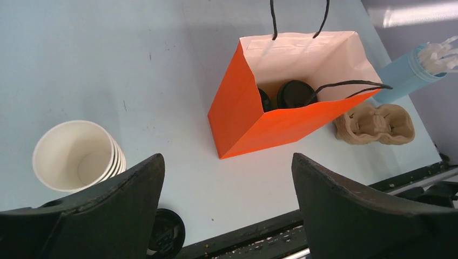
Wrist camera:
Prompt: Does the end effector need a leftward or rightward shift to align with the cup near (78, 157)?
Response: Left, I think.

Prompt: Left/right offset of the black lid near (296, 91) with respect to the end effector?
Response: Best guess: 0.136 metres to the right.

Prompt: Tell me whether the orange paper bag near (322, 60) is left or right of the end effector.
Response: Confirmed: right.

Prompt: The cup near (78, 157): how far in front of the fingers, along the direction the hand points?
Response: Approx. 0.115 metres.

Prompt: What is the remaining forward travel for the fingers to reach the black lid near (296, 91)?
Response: It's 0.274 metres.

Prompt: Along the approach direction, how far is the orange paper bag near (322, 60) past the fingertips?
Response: 0.307 metres.

